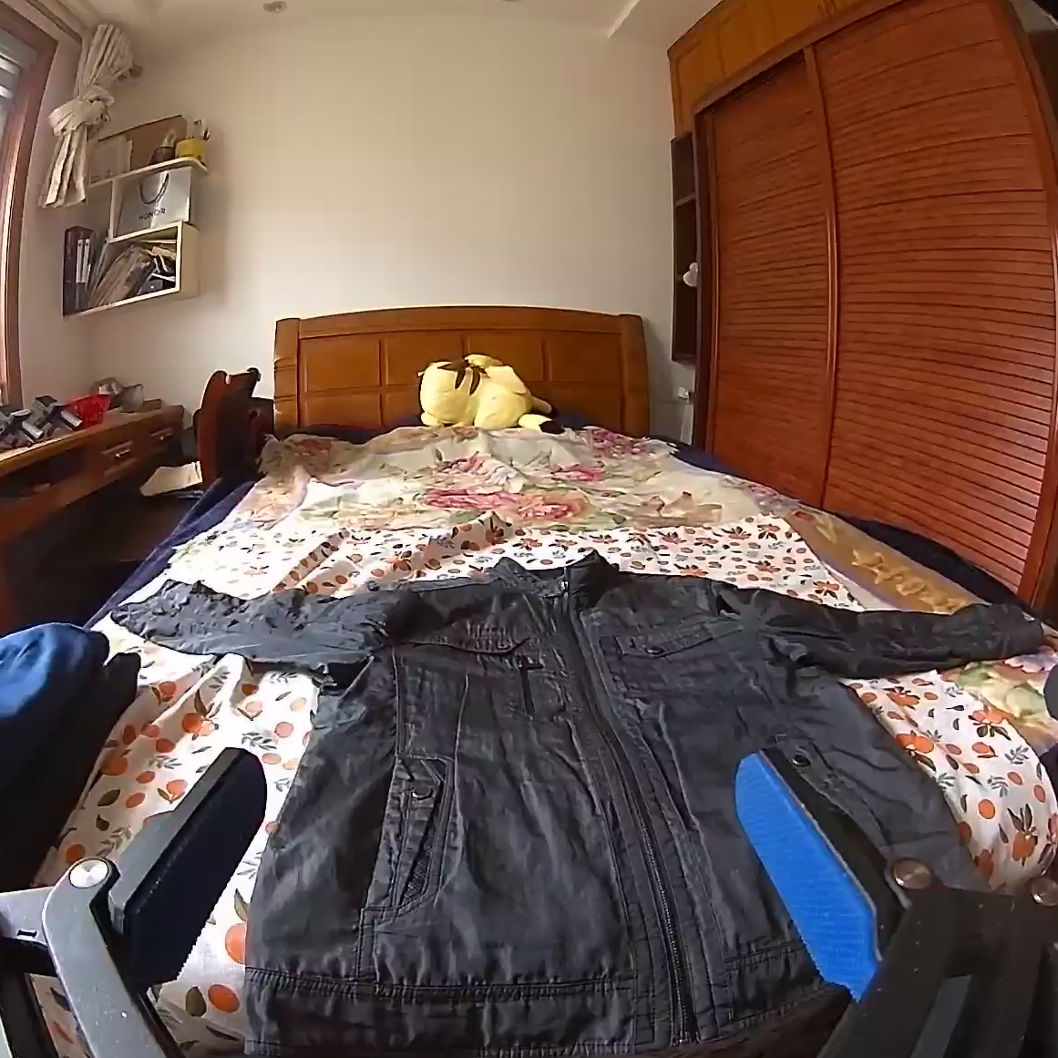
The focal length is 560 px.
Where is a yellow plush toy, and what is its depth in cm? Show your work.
Pixel: (480, 393)
Edge pixels: (419, 391), (530, 391)
Apparent size = 530 − 419 = 111 px
Physical size ≈ 37.6 cm
Depth = focal length × physical size ÷ apparent size = 560 × 37.6 ÷ 111 = 189.7 cm
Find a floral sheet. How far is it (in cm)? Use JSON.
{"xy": [476, 496], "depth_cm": 132.3}
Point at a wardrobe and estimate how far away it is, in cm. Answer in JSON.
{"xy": [895, 287], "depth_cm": 87.0}
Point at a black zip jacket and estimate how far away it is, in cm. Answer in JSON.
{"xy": [540, 788], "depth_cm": 39.3}
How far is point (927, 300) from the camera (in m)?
0.79
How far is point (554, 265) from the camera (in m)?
1.96
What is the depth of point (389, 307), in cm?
193.8
